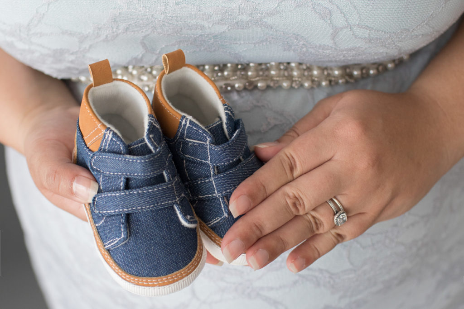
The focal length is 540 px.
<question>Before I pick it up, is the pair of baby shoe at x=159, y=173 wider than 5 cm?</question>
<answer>Yep</answer>
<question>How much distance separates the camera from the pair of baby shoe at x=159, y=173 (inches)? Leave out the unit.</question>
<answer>13.6</answer>
